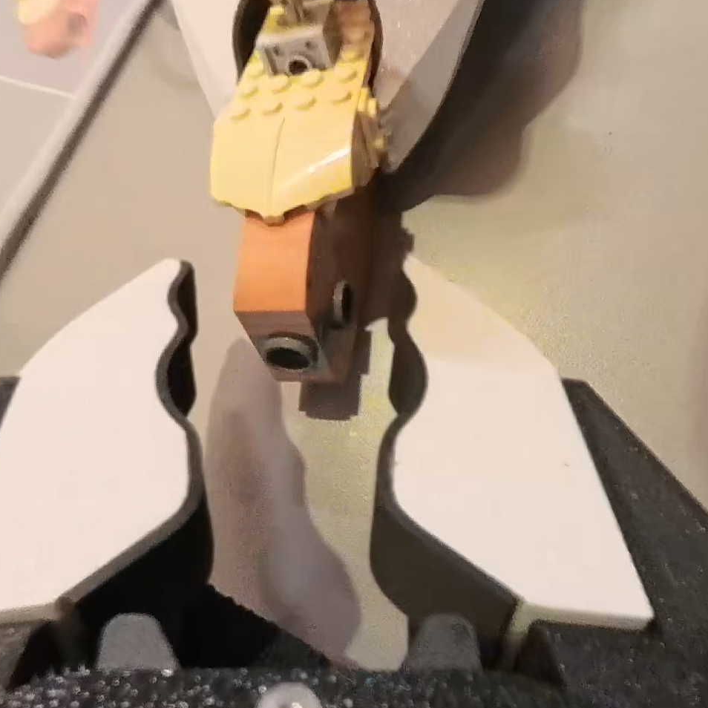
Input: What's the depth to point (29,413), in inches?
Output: 3 inches
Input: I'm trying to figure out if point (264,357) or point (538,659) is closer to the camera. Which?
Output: point (538,659)
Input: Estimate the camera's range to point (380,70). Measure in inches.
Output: 5 inches
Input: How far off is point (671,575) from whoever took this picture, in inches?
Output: 3 inches
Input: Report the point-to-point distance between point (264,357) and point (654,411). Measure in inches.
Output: 4 inches
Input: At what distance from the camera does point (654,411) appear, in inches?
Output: 6 inches
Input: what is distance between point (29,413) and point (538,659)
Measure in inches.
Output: 3 inches
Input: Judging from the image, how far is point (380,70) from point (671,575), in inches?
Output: 5 inches
